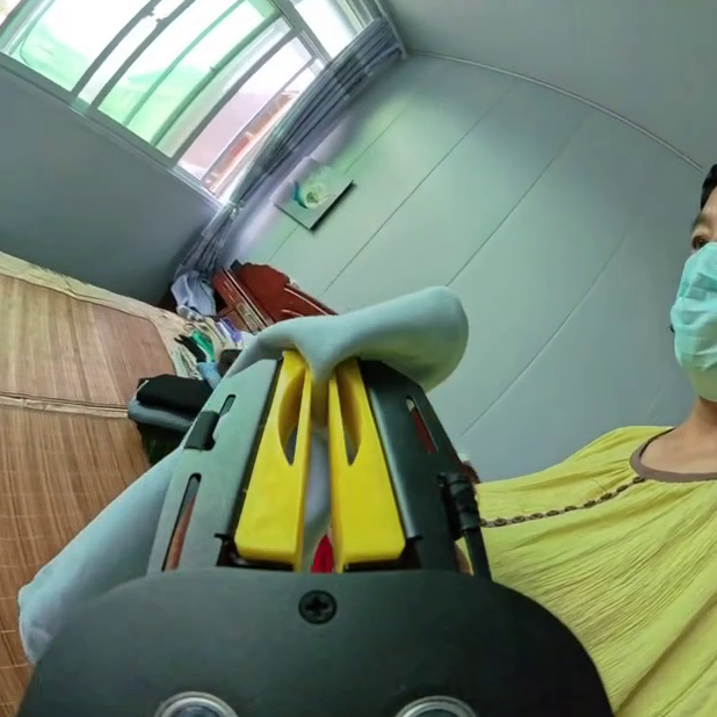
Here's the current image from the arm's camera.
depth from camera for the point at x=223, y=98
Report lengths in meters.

1.8

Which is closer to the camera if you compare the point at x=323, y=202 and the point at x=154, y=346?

point at x=154, y=346

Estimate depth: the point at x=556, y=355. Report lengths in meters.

1.7

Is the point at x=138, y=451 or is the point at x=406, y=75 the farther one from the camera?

point at x=406, y=75

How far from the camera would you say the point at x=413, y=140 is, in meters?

2.1

